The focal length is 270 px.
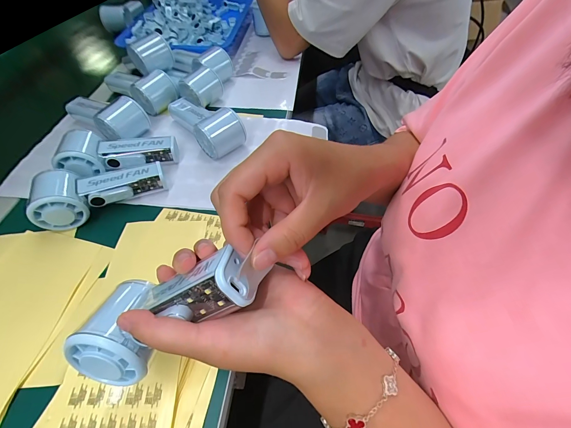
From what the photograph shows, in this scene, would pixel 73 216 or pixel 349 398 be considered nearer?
pixel 349 398

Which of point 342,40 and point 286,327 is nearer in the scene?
point 286,327

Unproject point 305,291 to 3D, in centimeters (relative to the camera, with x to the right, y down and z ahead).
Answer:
(1.2, 5.0, 17.1)

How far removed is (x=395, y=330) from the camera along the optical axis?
30.6cm

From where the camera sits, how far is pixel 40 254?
32.4cm

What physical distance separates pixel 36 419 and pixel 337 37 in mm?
665

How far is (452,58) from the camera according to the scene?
23.56 inches

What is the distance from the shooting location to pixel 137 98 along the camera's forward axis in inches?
18.47

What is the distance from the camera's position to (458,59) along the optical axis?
0.627 metres

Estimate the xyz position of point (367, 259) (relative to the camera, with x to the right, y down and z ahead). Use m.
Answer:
(0.114, 0.065, 0.378)

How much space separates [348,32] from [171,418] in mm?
624

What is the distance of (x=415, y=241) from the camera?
208 mm

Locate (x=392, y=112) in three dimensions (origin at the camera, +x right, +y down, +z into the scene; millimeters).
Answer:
(270, -256, 681)

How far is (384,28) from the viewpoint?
0.521 m

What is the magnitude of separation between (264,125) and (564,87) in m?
0.368

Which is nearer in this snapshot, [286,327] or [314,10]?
[286,327]

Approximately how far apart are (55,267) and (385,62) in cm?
68.4

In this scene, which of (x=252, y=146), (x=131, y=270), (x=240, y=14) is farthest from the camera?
(x=240, y=14)

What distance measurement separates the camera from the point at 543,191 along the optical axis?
6.29 inches

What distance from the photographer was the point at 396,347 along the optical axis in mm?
300

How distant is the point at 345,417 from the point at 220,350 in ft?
0.248

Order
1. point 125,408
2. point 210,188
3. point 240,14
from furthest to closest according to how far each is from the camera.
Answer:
point 240,14
point 210,188
point 125,408

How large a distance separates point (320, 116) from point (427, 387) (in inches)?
28.85
